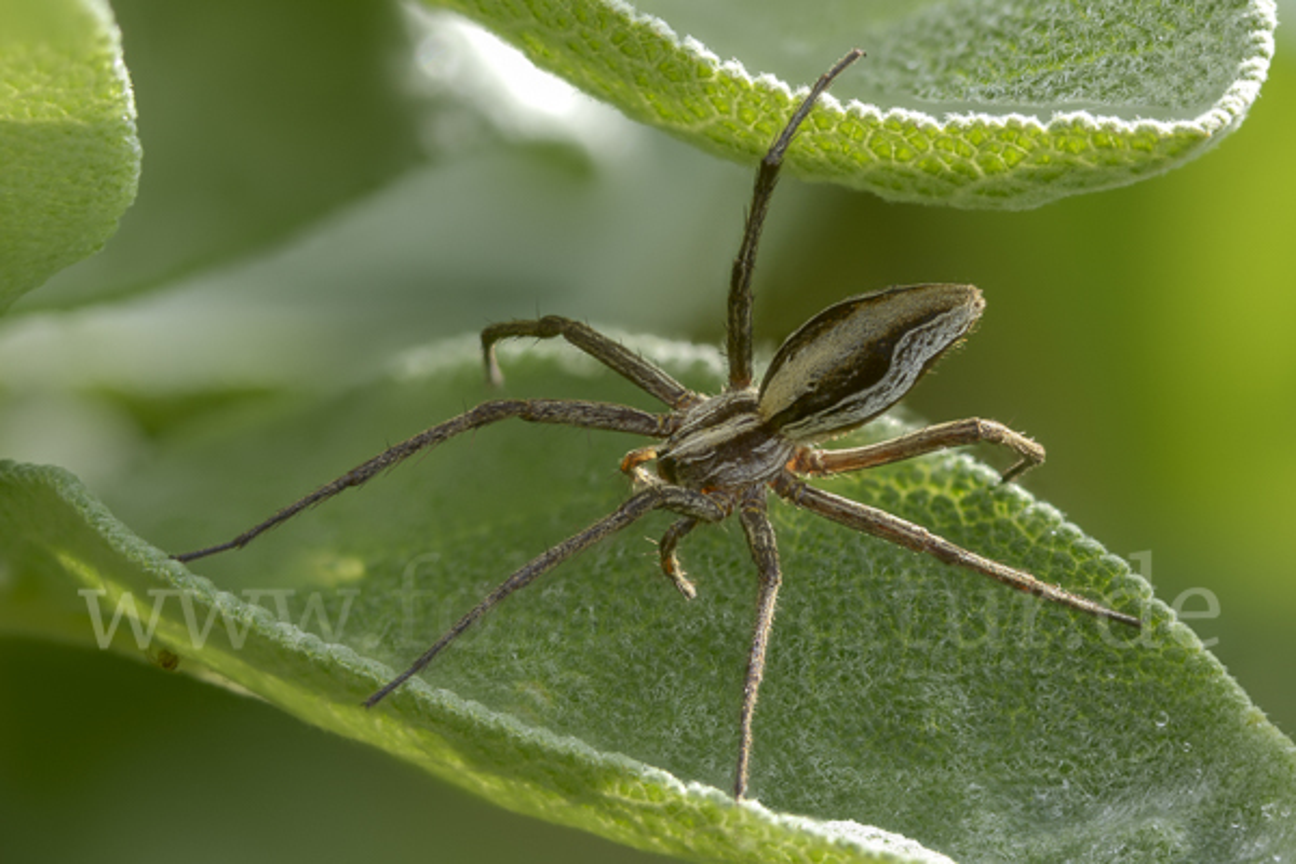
Prompt: Check the photo: how much farther is the spider near 746,433 than pixel 46,31?
Response: 0.027 m.

Prompt: I'm wondering how far pixel 253,3 is from the spider near 746,433.
Response: 0.024 m.

Prompt: what depth is pixel 253,3 at
Response: 0.061 m.

Prompt: Camera distance of pixel 1158,636?
Response: 0.052 m.

Prompt: Depth of pixel 821,37 from the viewer?
Response: 0.057 m.

Prompt: Can you estimate how far pixel 46,31 is from pixel 1158,636?
Response: 0.032 m.

